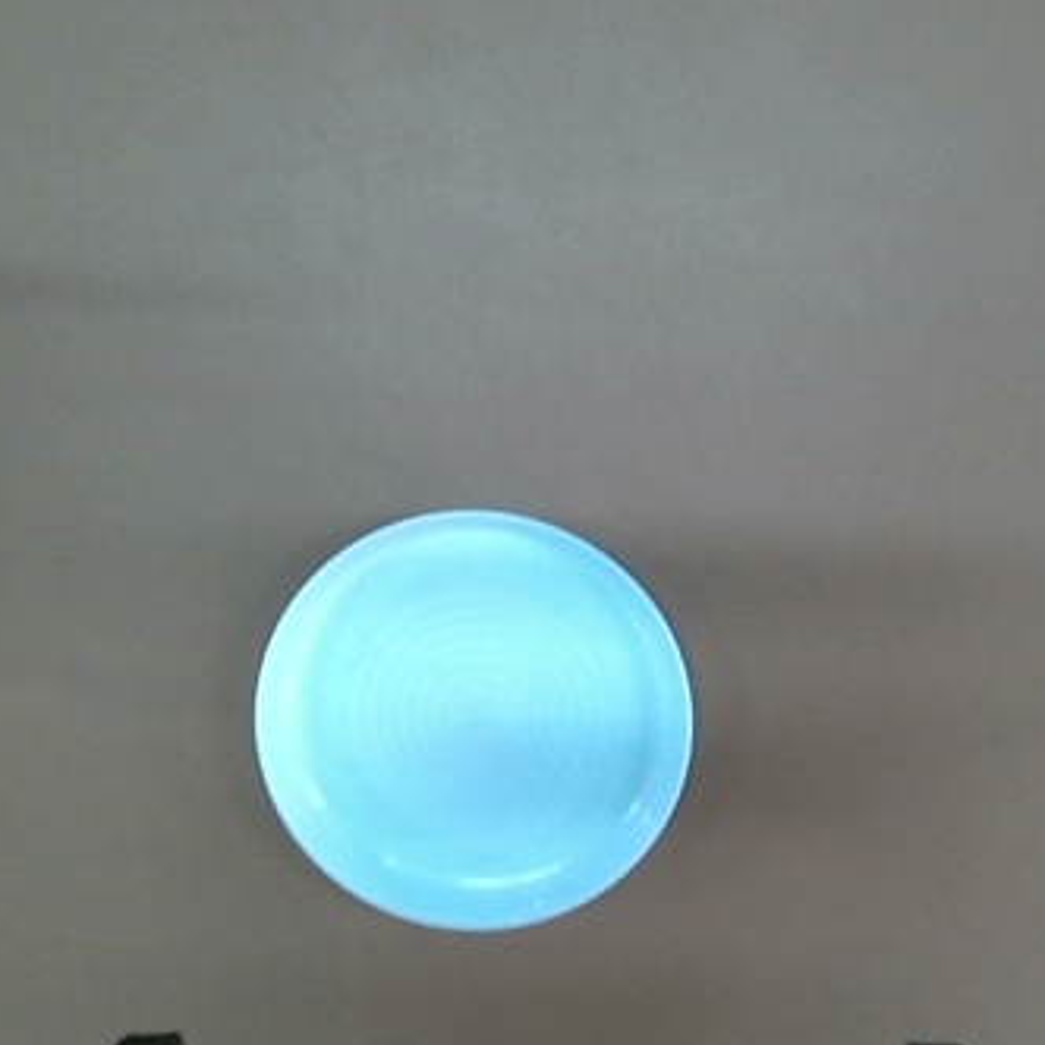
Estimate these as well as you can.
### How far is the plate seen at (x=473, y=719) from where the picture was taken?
53.6 centimetres

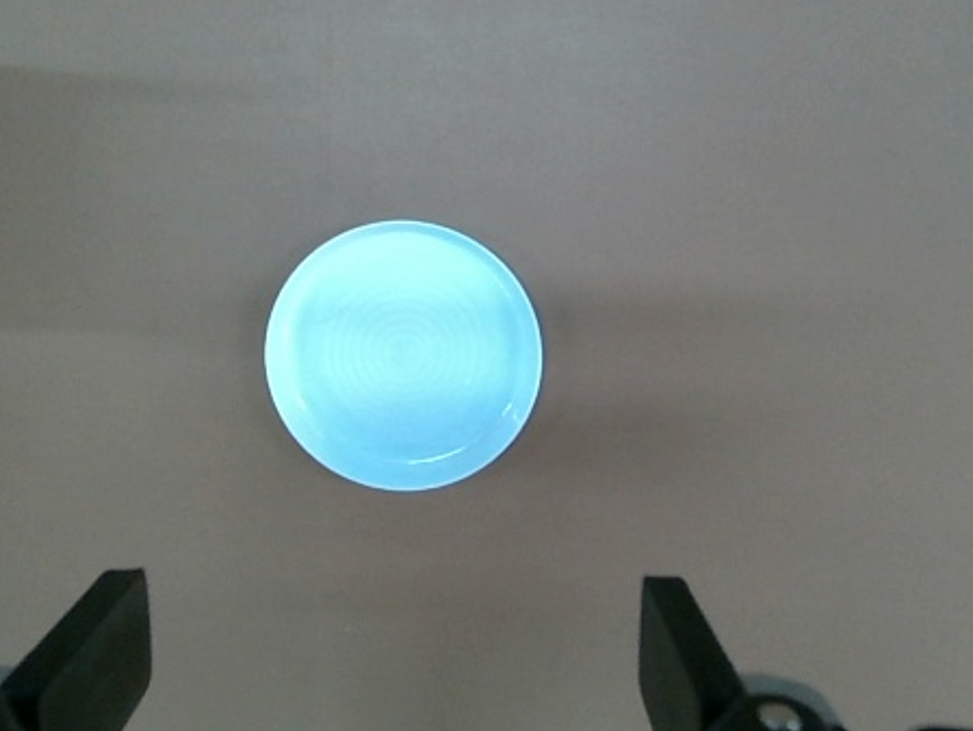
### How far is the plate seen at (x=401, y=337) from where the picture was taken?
57.6 centimetres

